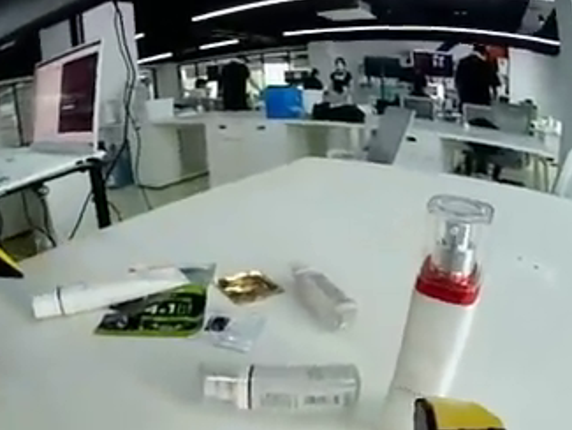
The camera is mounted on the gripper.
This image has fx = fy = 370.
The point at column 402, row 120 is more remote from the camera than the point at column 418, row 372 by 1.9 metres.
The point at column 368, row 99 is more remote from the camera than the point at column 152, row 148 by 1.9 metres.
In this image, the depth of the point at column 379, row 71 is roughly 5.4 metres.
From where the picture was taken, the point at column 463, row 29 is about 4.9 metres away.
